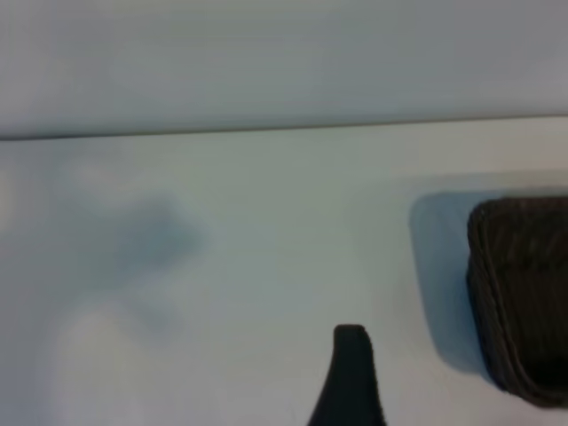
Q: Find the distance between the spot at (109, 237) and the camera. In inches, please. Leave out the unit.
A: 20.2
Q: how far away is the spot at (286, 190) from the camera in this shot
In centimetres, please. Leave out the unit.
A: 56.4
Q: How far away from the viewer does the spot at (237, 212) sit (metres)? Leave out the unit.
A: 0.544
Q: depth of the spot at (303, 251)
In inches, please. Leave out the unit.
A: 21.1
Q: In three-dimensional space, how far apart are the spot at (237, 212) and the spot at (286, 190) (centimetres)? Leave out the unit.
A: 6.7
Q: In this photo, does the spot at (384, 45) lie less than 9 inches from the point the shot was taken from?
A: No
